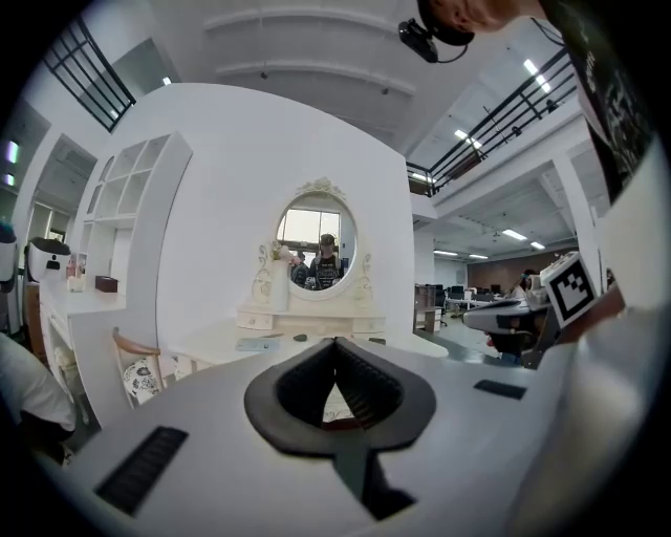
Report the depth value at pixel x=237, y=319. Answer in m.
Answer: 0.643 meters
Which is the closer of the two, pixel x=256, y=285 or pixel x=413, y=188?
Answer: Pixel x=256, y=285
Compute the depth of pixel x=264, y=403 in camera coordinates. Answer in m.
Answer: 0.044 meters
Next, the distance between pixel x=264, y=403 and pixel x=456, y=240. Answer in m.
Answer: 6.175 meters
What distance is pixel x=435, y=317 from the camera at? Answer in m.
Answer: 3.772 meters
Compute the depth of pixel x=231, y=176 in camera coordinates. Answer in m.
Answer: 0.832 meters
